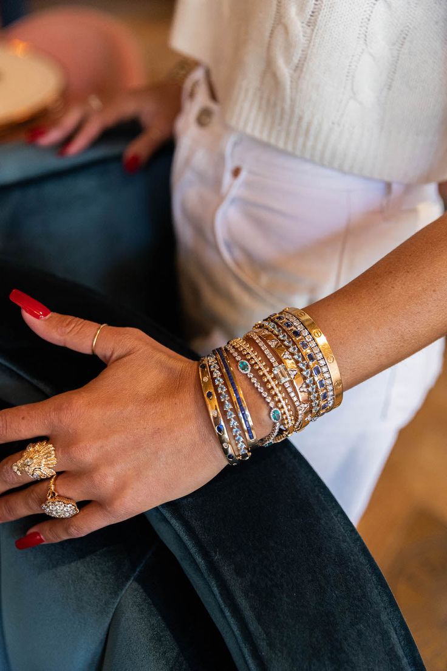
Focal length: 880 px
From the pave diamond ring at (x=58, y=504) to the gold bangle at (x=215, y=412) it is 0.098 m.
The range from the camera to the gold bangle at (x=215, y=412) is 0.469 m.
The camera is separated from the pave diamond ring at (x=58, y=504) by 0.470 m.
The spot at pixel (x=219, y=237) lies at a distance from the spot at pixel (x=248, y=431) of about 0.239 m.
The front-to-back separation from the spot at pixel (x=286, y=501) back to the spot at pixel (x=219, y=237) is 0.194 m.
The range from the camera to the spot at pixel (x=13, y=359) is 0.503 m.
